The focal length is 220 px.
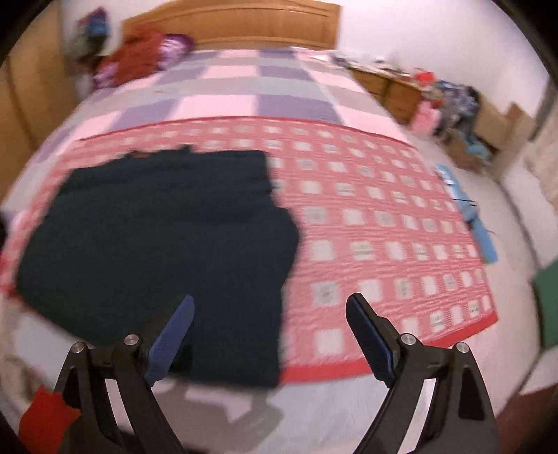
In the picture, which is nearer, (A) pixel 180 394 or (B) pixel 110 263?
(A) pixel 180 394

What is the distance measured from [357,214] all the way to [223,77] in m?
1.030

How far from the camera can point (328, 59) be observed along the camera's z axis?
1313 millimetres

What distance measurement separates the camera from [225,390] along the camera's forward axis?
255 mm

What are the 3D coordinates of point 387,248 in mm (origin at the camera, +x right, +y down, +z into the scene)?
(243, 22, 412)

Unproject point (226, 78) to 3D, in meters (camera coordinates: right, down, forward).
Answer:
(-0.248, -0.832, 0.879)

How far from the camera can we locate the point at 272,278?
1.060ft

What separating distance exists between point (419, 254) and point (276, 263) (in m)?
0.341

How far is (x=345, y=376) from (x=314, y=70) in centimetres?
159.8

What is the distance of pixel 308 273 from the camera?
0.366 metres

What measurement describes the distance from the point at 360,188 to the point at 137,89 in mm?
1324

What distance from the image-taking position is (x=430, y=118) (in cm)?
156.6

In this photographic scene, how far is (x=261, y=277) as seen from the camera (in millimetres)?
320

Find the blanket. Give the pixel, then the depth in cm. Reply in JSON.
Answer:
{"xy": [383, 227], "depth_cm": 44.1}

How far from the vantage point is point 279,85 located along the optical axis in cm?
85.6

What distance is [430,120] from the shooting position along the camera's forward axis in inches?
62.23

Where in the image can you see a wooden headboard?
(243, 24)

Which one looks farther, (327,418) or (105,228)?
(105,228)

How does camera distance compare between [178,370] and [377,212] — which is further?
[377,212]
